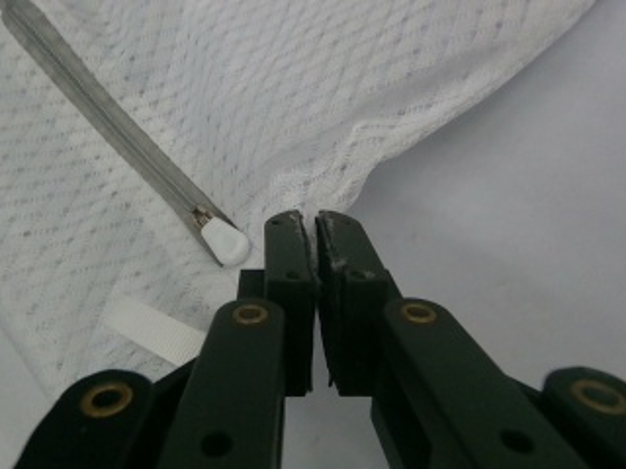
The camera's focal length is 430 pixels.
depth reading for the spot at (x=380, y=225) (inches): 5.2
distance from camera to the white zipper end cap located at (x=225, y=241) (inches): 5.0
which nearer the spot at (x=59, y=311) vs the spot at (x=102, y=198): spot at (x=59, y=311)
